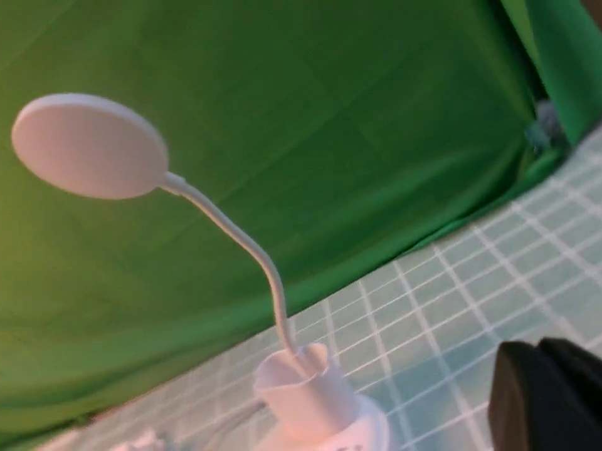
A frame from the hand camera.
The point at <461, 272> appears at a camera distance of 0.58 metres.
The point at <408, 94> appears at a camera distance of 0.61 metres.
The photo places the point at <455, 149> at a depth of 0.64 metres.
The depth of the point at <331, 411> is 0.43 metres.
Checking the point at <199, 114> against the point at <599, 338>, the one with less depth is the point at <599, 338>.
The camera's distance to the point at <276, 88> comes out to 0.60 metres.
